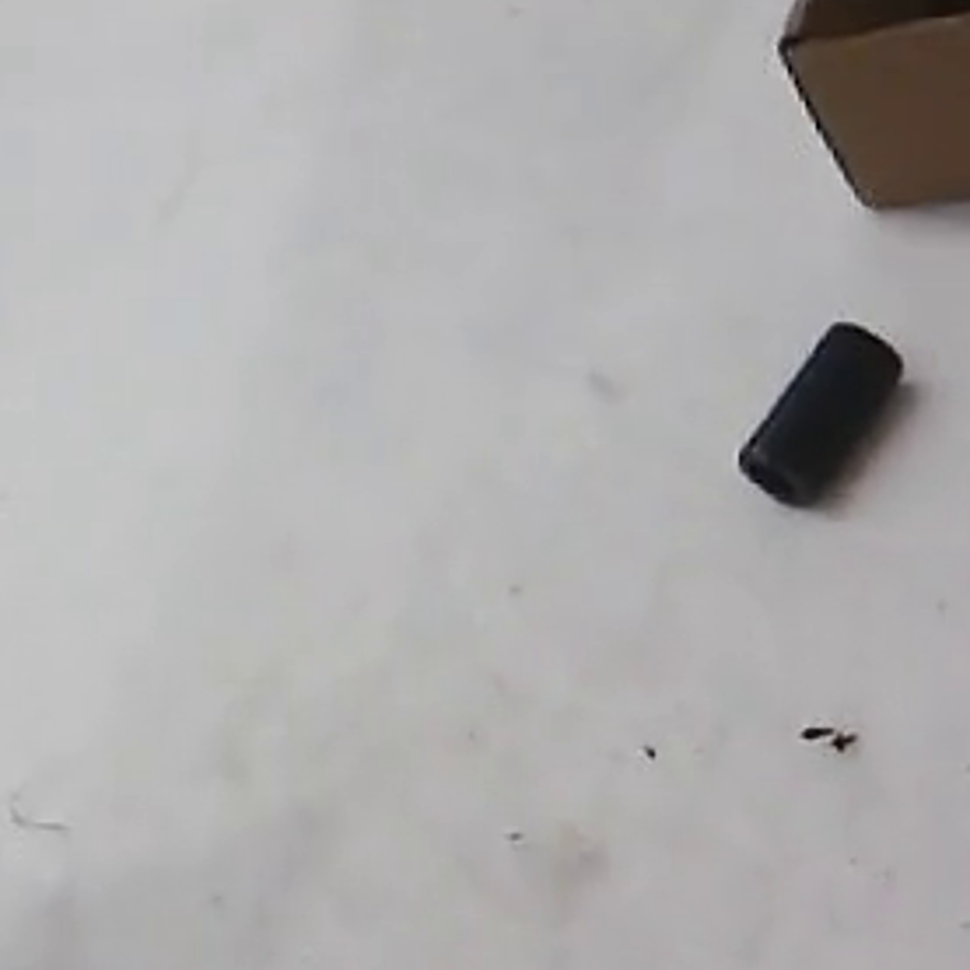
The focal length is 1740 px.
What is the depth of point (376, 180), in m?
0.51
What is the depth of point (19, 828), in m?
0.45
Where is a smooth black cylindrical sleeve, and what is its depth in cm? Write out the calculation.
Location: (842, 390)
Opposite edges: (771, 491), (879, 340)
Span in the image = √((879 − 771)² + (491 − 340)²) = 186 px
Actual span ≈ 3.7 cm
Distance = focal length × actual span / span in the image = 1740 × 3.7 / 186 = 34.6 cm
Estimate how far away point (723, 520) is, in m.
0.37
